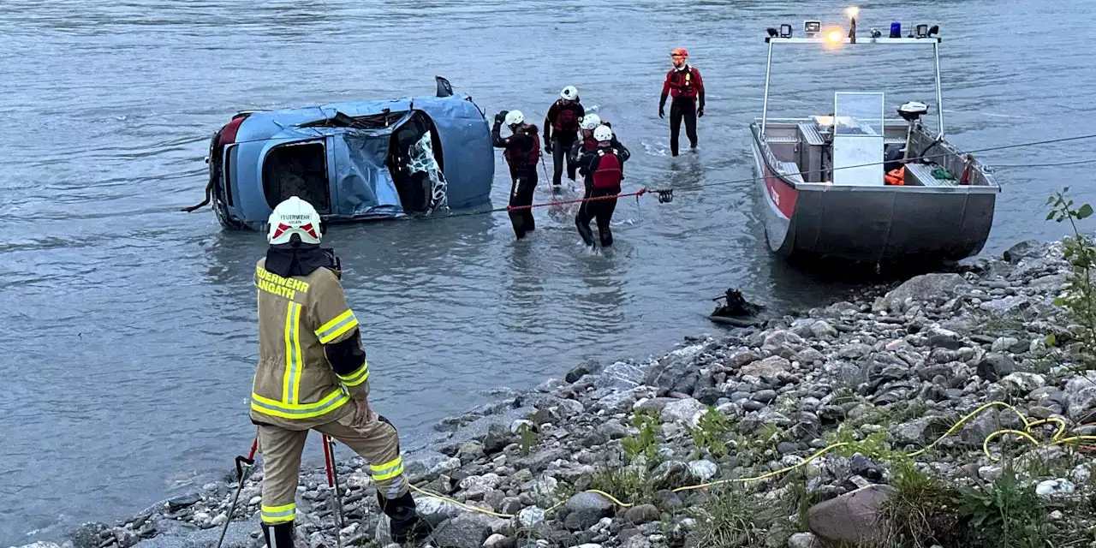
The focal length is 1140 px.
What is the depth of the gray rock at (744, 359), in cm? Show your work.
Edge pixels: (726, 365), (755, 351)
Real size ~ 22.9 cm
Size in pixels = sqrt((755 - 726)**2 + (365 - 351)**2) = 32 px
Distance from the camera = focal length * real size / size in pixels = 1140 * 22.9 / 32 = 815.8 cm
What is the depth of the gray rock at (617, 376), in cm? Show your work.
Edge pixels: (599, 374), (645, 378)
Real size ~ 34.6 cm
Size in pixels = sqrt((645 - 599)**2 + (378 - 374)**2) = 46 px
Distance from the camera = focal length * real size / size in pixels = 1140 * 34.6 / 46 = 857.5 cm
